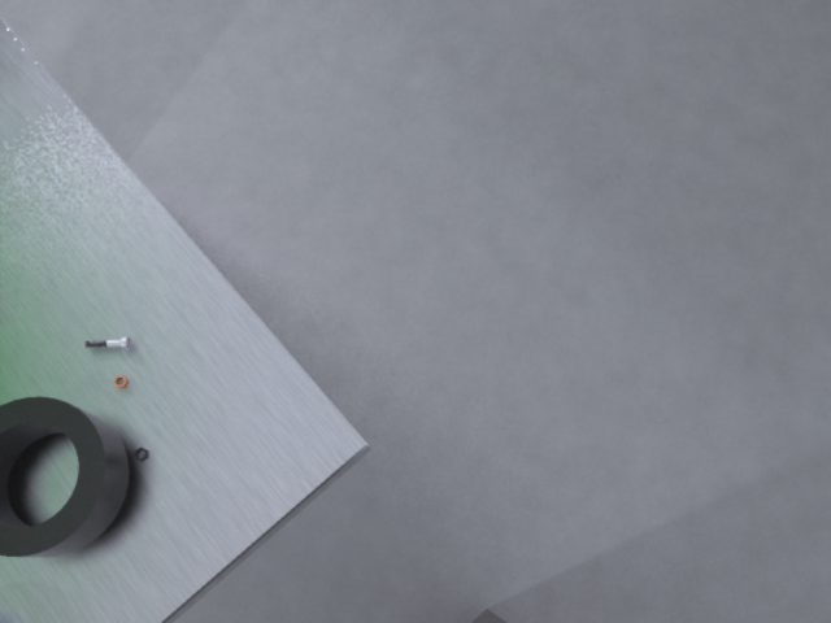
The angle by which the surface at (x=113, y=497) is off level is 90 degrees.
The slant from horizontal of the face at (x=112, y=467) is 90 degrees.
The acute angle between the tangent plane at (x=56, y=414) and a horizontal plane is 0 degrees.
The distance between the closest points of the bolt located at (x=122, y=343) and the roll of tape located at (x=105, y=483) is 5.1 cm.
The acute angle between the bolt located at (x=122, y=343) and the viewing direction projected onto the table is 89 degrees.
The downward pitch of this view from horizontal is 72 degrees.
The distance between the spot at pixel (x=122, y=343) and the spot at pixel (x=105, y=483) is 12.1 cm.
